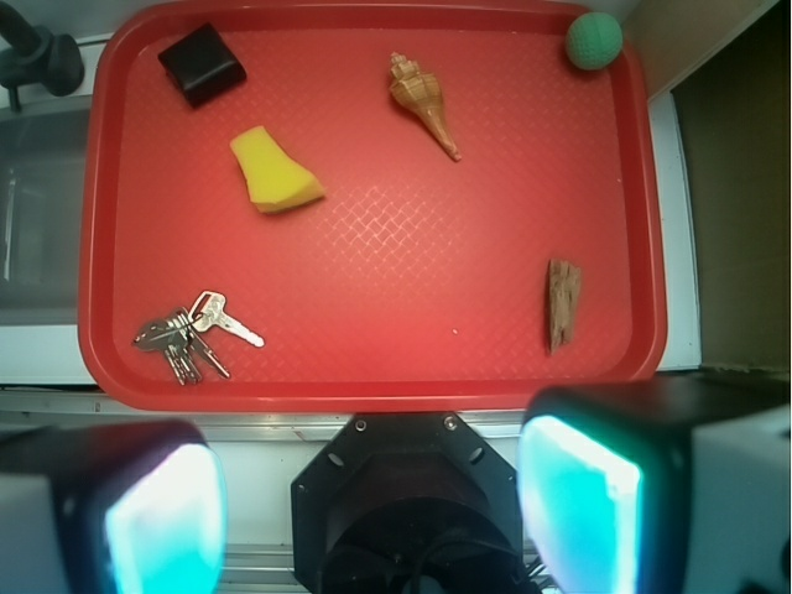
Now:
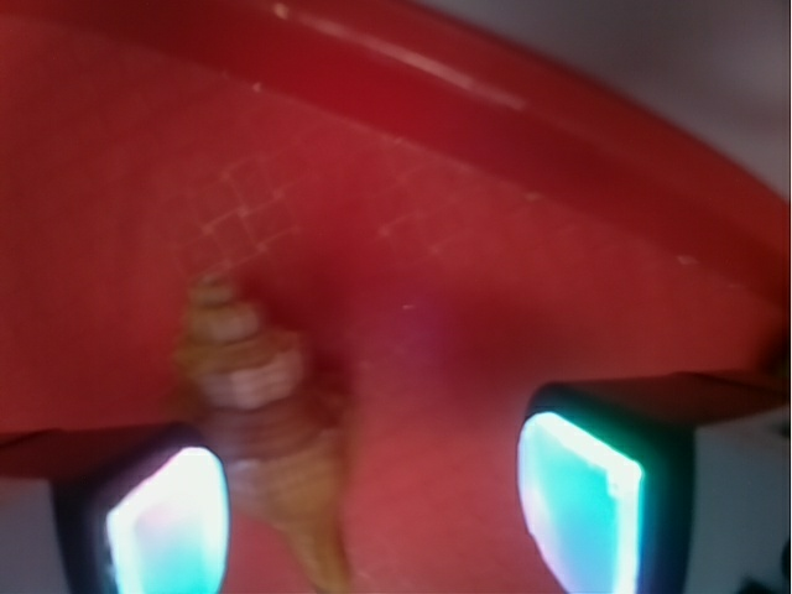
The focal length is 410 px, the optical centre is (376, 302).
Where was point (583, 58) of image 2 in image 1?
out of view
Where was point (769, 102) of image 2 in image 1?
out of view
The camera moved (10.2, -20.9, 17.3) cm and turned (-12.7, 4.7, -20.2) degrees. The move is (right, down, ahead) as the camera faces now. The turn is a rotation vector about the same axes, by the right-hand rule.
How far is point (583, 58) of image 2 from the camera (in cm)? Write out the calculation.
Match in image 1: out of view, so can't triangulate
Depth by eye ≈ 8.6 cm
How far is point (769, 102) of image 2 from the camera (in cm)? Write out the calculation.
Match in image 1: out of view, so can't triangulate
Depth by eye ≈ 8.7 cm
